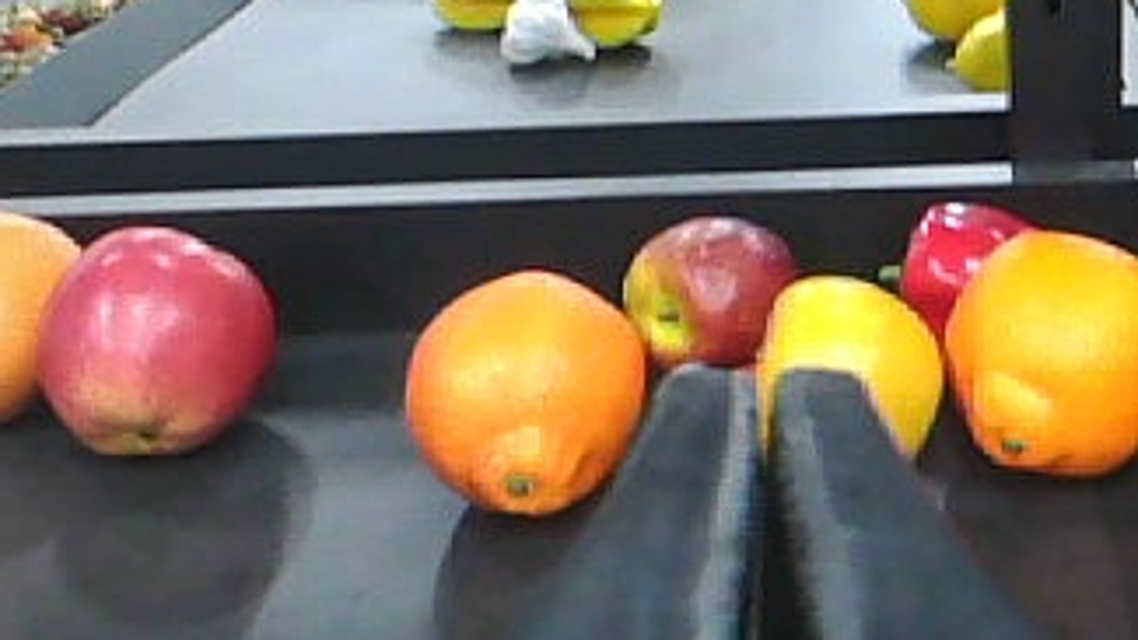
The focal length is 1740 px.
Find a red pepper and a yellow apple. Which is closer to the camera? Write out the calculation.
Red pepper: pixel (954, 253), depth: about 74.8 cm
Yellow apple: pixel (852, 337), depth: about 65.4 cm
Comparison: 65.4 < 74.8
Closer to the camera: yellow apple
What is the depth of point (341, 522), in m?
0.689
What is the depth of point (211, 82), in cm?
127.7
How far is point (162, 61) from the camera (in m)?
1.325
